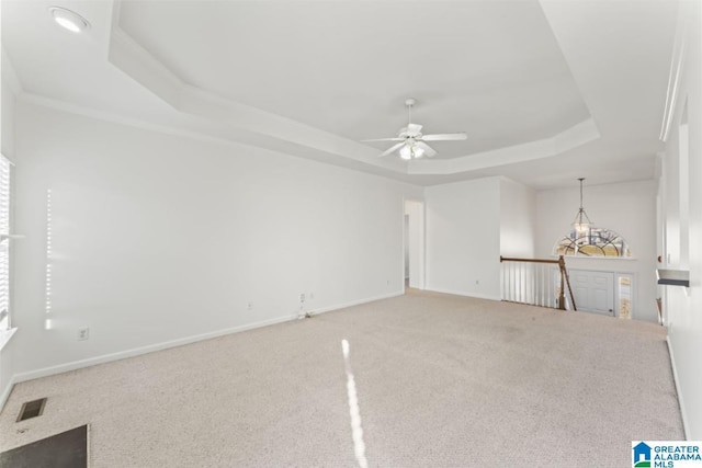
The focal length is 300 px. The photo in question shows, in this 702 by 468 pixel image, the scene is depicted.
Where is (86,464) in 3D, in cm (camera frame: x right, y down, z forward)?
(-154, 134, 175)

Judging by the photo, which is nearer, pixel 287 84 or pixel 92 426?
pixel 92 426

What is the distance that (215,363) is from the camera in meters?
3.08

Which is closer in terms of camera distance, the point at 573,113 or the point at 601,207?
the point at 573,113

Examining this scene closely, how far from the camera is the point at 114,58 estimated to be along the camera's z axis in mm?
2270

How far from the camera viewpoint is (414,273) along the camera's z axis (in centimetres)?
756

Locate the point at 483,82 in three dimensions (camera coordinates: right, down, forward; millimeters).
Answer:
(1336, -1530, 3051)

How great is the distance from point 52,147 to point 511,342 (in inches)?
207

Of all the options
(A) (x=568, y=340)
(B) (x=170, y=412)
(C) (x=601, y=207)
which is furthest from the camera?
(C) (x=601, y=207)

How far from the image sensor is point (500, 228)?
6.21 metres

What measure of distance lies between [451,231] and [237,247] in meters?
4.79

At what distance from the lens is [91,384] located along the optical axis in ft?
8.77

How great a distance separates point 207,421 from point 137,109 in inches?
116

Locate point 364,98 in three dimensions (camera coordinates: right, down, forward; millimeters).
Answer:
(153, -1521, 3375)

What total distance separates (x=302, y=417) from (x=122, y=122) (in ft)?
11.2

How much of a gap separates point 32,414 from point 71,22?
2.72 m

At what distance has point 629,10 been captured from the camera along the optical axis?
1.67 meters

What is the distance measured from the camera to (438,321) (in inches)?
178

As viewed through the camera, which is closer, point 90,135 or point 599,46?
point 599,46

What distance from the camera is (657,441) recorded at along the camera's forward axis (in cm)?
187

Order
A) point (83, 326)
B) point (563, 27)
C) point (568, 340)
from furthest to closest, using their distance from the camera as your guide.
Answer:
point (568, 340)
point (83, 326)
point (563, 27)

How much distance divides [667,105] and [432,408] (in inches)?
136

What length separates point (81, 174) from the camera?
300 cm
